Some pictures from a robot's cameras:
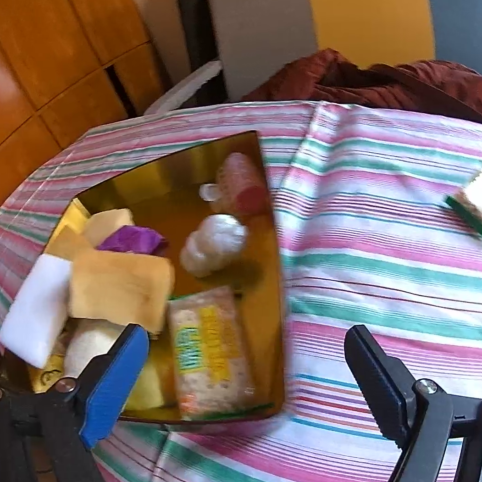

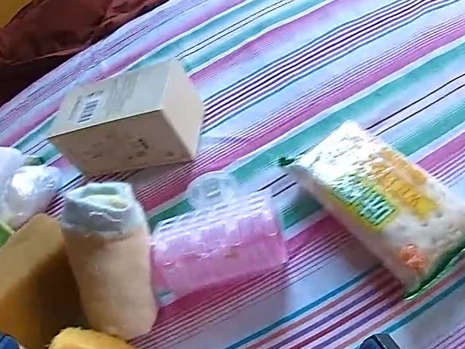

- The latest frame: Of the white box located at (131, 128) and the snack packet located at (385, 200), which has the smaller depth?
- the snack packet
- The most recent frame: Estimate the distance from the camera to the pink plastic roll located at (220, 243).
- 0.19 m
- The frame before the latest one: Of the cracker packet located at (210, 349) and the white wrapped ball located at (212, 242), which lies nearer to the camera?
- the cracker packet
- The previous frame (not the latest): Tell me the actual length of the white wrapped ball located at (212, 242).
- 0.06 m
